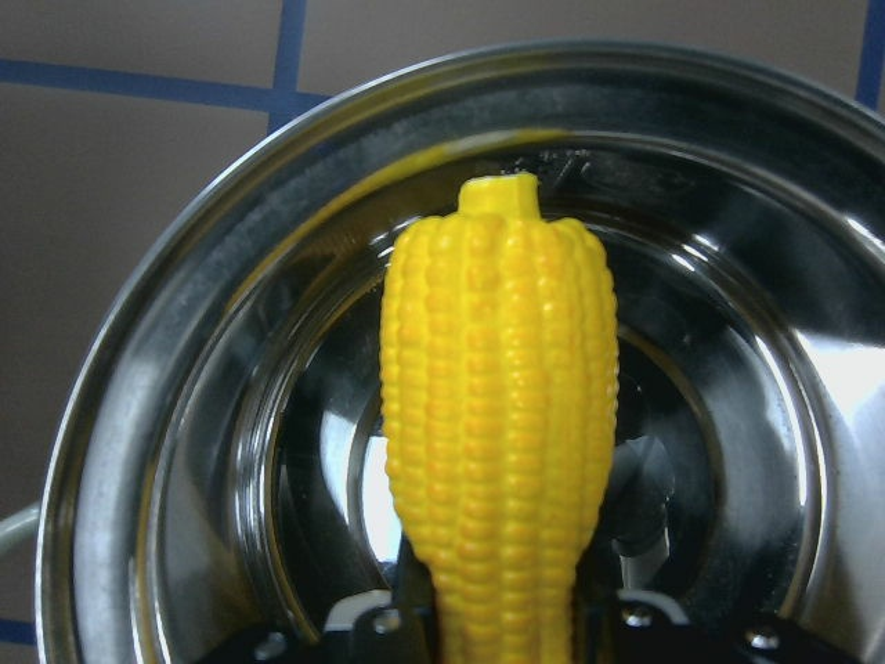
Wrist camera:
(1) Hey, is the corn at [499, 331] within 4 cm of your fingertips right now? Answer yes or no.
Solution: no
